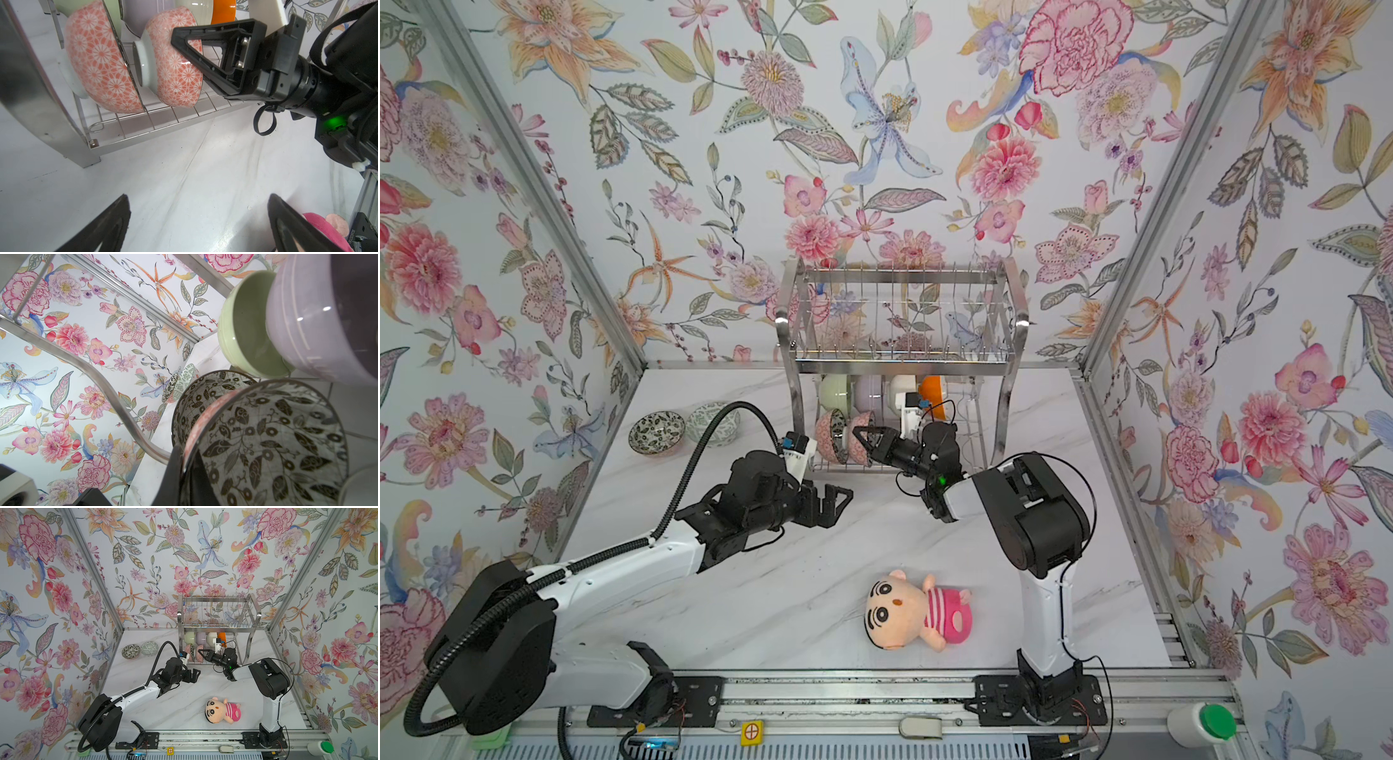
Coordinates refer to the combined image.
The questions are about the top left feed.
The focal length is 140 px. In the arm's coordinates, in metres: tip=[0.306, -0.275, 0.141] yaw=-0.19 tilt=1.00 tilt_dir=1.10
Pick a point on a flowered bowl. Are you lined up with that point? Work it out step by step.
Flowered bowl: at (174, 72)
Where the gripper would land if lowered straight down: (161, 203)
Error right in the image ≈ -0.022 m (measured parallel to the ground, though from here the point appears right of the landing spot)
Error up in the image ≈ 0.115 m
Image right, in the arm's axes = (cos(yaw), sin(yaw)) = (cos(-0.19), sin(-0.19)) = (0.982, -0.189)
Image up, in the arm's axes = (-sin(yaw), cos(yaw)) = (0.189, 0.982)
Move = error right * image right + error up * image up = -0.022 * (0.982, -0.189) + 0.115 * (0.189, 0.982) = (0.000, 0.117) m
Target = tip + move = (0.306, -0.275) + (0.000, 0.117) = (0.306, -0.158) m
Distance to move = sqrt(0.000^2 + 0.117^2) = 0.117 m
Lined up (within 0.02 m)? 0.117 >= 0.02, so no
